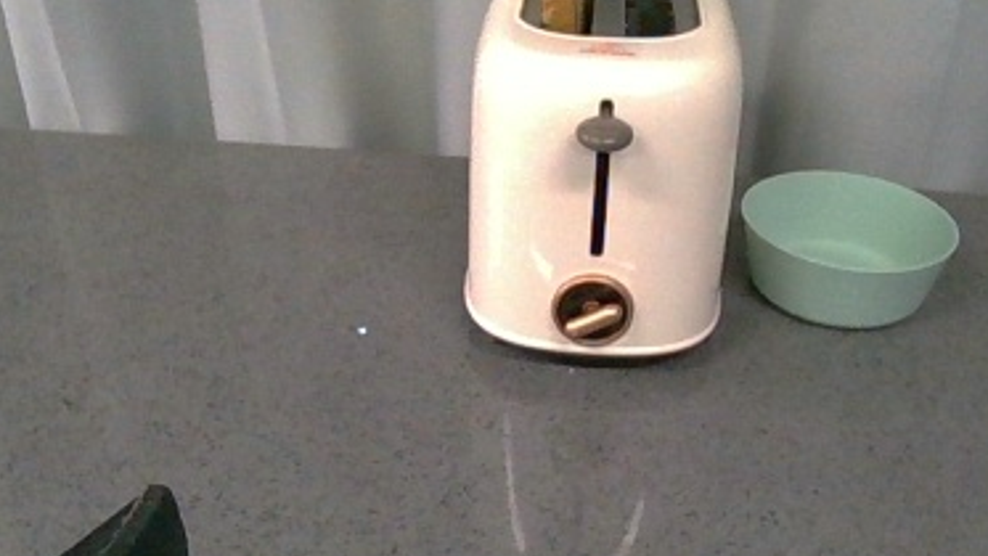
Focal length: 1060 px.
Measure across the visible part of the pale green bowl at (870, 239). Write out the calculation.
Actual size ≈ 11.3 cm
Edges: (748, 248), (954, 248)
Size in the image = 954 − 748 = 206 px
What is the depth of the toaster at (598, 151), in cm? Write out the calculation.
Actual size ≈ 12.2 cm
Edges: (473, 146), (735, 158)
Size in the image = √((735 − 473)² + (158 − 146)²) = 262 px
Depth = focal length × actual size ÷ size in the image = 1060 × 12.2 ÷ 262 = 49.4 cm
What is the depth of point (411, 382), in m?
0.538
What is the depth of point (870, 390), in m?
0.538
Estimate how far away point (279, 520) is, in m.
0.450
